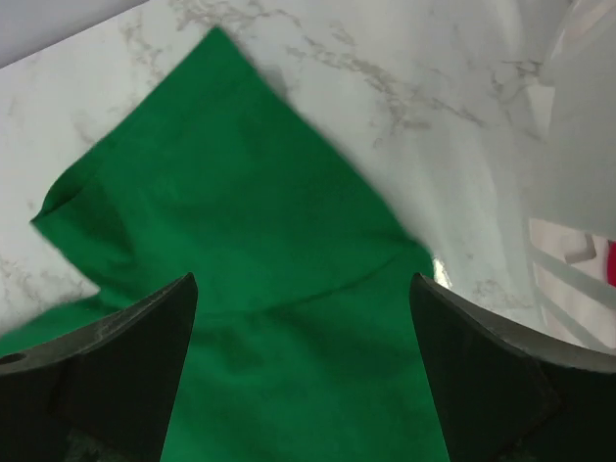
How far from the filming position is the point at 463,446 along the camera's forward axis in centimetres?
10.0

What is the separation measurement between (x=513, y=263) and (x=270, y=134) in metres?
0.159

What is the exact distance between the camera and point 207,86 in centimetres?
23.2

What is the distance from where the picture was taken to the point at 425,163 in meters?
0.217

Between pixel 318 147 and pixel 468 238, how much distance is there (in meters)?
0.101

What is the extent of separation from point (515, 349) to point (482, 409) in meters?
0.021

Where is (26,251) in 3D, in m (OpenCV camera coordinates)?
(-0.201, 0.014, 0.270)

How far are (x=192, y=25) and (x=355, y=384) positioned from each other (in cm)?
24.1

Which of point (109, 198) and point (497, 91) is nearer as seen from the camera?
point (497, 91)

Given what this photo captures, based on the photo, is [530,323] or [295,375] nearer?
[530,323]

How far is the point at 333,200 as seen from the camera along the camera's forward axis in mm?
228

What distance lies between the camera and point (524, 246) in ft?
0.701

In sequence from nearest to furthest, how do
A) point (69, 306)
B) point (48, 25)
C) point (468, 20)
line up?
point (468, 20) → point (48, 25) → point (69, 306)

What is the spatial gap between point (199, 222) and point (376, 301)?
12.0 cm

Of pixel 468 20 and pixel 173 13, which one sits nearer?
pixel 468 20

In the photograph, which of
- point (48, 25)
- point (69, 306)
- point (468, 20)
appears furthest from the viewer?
point (69, 306)

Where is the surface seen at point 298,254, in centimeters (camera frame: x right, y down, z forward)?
(-0.6, 1.5, 23.4)

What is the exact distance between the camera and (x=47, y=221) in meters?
0.262

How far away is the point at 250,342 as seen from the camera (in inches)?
9.73

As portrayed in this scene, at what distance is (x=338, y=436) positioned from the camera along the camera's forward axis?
0.246 meters

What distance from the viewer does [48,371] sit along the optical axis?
0.065 meters

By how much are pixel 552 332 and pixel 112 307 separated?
0.279m

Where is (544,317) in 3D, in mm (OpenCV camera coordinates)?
(135, 49, 217)
